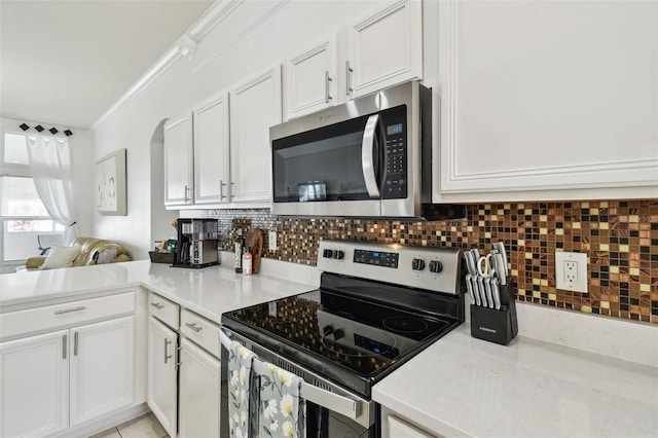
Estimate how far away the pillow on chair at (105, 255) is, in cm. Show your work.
Edges: (93, 258), (117, 254)
Real size ≈ 28.0 cm
Size in the image = √((117 − 93)² + (258 − 254)²) = 24 px
Focal length ≈ 320 px
Distance = focal length × real size / size in the image = 320 × 28.0 / 24 = 373.3 cm
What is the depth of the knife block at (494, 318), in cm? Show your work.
Edges: (508, 279), (508, 344)
Real size ≈ 19.9 cm
Size in the image = 344 − 279 = 65 px
Distance = focal length × real size / size in the image = 320 × 19.9 / 65 = 98.0 cm
